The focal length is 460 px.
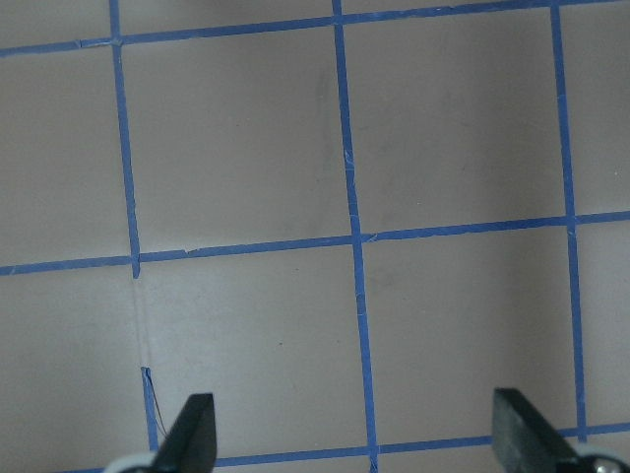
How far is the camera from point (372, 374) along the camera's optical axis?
1.684 ft

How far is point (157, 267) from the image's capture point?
1.668 feet

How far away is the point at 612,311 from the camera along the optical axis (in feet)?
1.675

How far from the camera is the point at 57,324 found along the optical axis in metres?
0.511

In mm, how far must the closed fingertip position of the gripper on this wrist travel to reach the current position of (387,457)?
411

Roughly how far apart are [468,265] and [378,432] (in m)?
0.212

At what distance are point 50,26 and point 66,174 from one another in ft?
0.535

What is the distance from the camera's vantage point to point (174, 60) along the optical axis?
49.9cm

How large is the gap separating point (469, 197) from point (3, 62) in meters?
0.533

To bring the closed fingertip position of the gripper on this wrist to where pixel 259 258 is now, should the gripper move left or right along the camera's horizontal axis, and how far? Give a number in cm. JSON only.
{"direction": "left", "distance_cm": 7.6}

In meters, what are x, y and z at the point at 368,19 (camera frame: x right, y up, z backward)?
(0.056, 0.236, -0.497)

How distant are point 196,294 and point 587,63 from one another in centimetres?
49.9

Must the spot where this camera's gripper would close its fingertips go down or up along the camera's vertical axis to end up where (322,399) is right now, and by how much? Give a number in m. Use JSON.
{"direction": "down", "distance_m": 0.125}

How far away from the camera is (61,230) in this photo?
1.662ft

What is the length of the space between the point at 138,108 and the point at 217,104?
0.086 meters

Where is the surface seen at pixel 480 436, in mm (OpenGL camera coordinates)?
(185, -225, -516)

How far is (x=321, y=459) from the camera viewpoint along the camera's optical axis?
1.696 feet

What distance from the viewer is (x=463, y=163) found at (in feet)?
1.653

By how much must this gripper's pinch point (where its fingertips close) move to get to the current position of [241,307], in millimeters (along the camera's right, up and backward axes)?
(-96, -22, -350)

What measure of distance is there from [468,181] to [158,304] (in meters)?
0.369

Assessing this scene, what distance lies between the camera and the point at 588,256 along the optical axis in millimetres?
508

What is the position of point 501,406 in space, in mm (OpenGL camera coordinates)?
(56, -51, -138)
